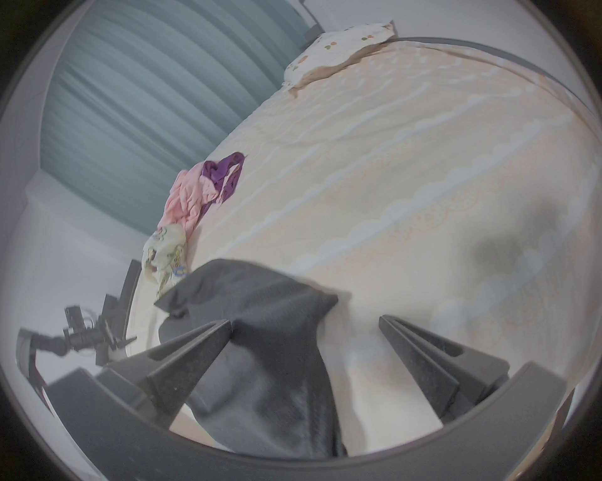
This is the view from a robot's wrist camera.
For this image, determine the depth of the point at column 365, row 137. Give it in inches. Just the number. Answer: 6.4
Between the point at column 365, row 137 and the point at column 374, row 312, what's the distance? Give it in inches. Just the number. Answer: 7.2
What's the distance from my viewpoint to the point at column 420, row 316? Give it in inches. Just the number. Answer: 2.9
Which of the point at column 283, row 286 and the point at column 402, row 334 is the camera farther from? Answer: point at column 283, row 286
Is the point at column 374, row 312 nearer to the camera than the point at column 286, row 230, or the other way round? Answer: point at column 374, row 312
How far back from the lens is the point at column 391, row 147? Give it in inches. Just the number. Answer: 5.3
